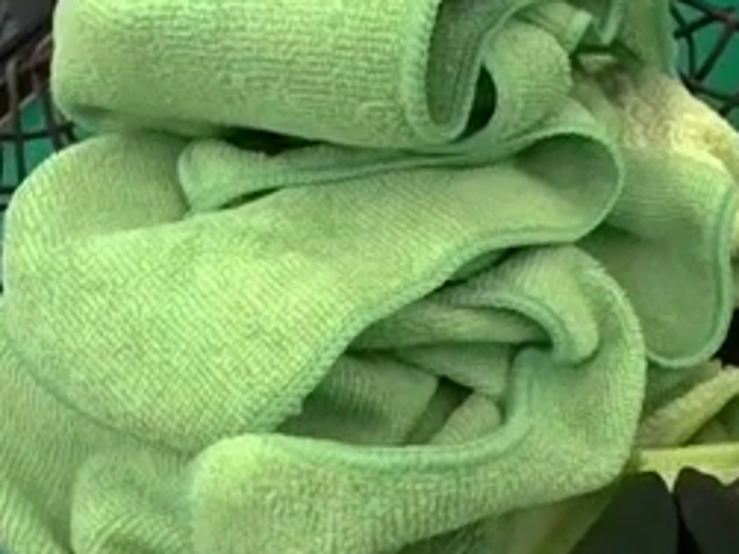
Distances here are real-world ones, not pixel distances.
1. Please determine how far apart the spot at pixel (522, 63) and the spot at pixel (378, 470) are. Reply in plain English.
Estimated: 0.112 metres.
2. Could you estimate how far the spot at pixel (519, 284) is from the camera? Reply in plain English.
It's roughly 0.239 metres from the lens.
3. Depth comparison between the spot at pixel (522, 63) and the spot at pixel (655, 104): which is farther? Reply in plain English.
The spot at pixel (655, 104) lies farther out.
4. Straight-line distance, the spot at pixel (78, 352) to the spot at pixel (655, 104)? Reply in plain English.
Roughly 0.198 metres.
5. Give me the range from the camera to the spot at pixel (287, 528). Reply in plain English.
Somewhere near 0.195 metres.
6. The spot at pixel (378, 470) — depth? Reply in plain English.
Somewhere near 0.186 metres.
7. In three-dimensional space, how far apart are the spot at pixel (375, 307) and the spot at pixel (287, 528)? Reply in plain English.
It comes to 0.053 metres.
